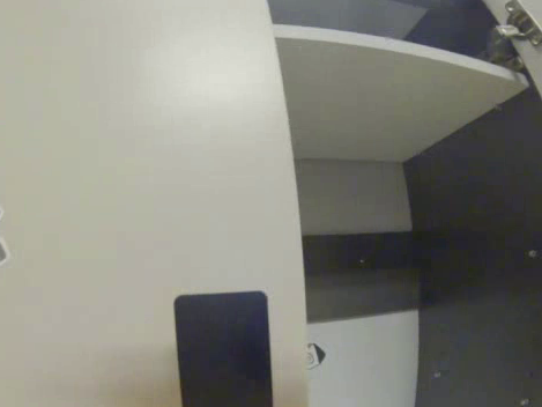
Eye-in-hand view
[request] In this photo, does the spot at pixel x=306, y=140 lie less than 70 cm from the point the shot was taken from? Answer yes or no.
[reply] Yes.
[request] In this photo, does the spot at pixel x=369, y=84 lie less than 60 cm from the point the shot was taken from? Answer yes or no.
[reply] Yes.
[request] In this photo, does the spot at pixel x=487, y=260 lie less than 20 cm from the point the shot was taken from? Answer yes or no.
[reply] No.
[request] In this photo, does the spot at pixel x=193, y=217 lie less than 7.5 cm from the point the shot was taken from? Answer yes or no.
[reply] No.
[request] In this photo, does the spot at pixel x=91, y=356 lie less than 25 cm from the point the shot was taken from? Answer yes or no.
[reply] Yes.
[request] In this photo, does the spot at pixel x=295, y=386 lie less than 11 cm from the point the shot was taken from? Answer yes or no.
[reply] No.
